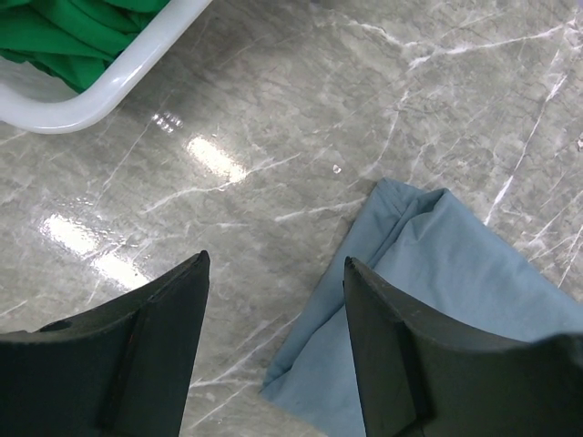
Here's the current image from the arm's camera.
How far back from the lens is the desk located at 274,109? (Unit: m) 0.286
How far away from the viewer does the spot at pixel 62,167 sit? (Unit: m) 0.260
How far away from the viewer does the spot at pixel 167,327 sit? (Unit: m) 0.101
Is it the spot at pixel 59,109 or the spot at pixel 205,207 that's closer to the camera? spot at pixel 59,109
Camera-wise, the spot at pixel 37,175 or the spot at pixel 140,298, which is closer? spot at pixel 140,298
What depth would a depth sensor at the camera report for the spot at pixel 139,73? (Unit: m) 0.168
